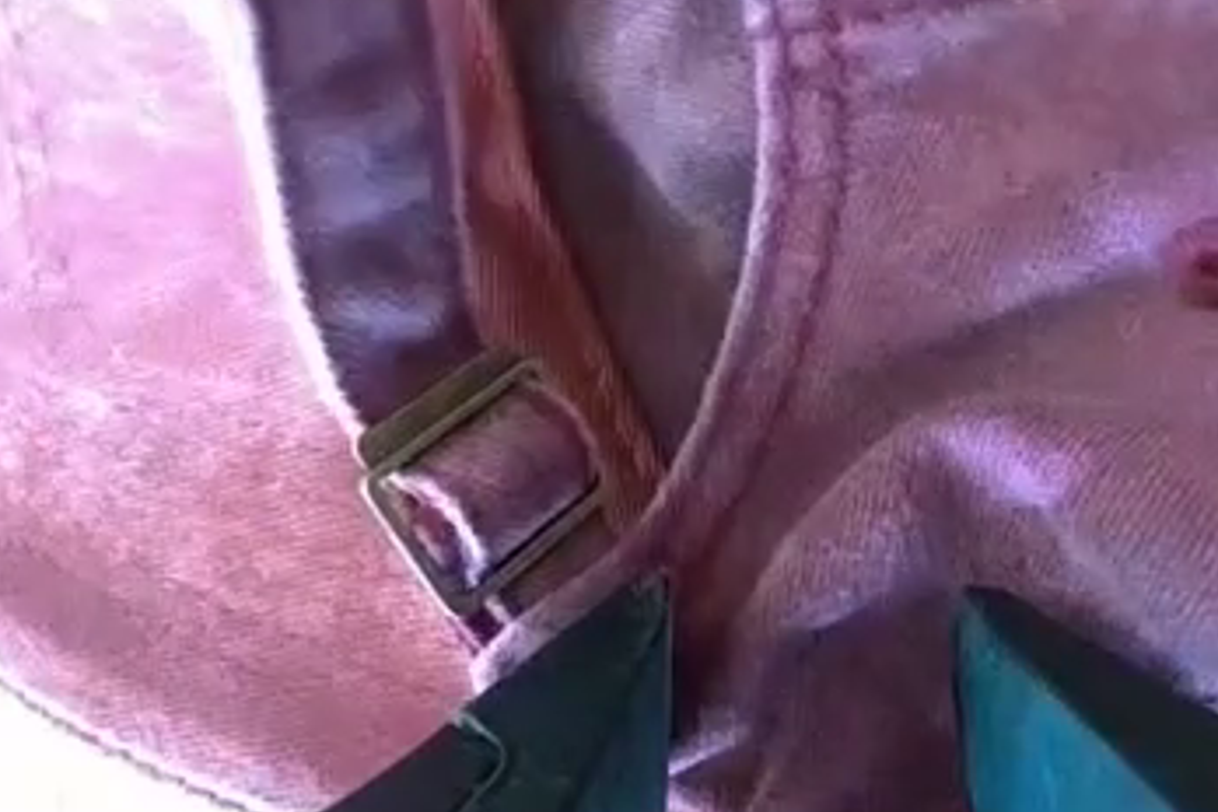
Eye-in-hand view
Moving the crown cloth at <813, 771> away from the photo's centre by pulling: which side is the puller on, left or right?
Right.

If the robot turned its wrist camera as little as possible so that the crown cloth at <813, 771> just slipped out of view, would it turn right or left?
Left.

